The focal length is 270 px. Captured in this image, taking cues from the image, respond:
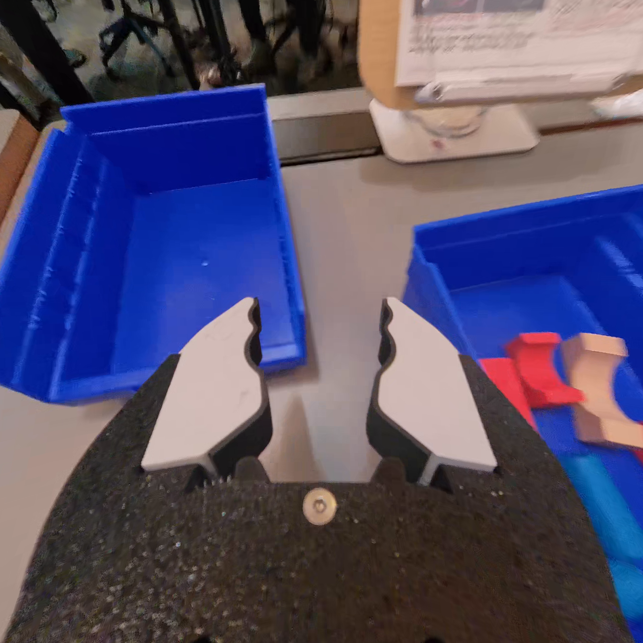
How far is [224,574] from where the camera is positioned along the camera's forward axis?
0.041m

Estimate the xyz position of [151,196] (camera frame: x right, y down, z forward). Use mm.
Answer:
(-231, -170, 366)

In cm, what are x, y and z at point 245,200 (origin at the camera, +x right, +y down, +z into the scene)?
(-10.0, -16.1, 35.8)

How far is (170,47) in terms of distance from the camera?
78.74 inches

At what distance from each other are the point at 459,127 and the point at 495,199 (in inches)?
5.51

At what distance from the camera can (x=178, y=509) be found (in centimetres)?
4.8

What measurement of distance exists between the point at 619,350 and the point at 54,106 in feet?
9.330

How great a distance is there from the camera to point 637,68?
0.911ft

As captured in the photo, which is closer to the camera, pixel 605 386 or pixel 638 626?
pixel 638 626

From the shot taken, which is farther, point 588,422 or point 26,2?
point 26,2

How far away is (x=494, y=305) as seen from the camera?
289 mm

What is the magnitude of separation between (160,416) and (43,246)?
0.266m

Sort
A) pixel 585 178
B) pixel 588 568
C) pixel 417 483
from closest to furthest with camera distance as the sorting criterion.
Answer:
1. pixel 588 568
2. pixel 417 483
3. pixel 585 178

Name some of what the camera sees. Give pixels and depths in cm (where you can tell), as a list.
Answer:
- red arch block [536,372]: 24.5 cm
- flat red block [504,382]
- empty blue bin [156,243]: 33.2 cm
- tan arch block [598,389]: 24.2 cm

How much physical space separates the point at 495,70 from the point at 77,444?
21.26 inches

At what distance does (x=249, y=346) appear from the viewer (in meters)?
0.094

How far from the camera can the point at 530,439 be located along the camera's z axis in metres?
0.064

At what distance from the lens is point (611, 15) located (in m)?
0.259
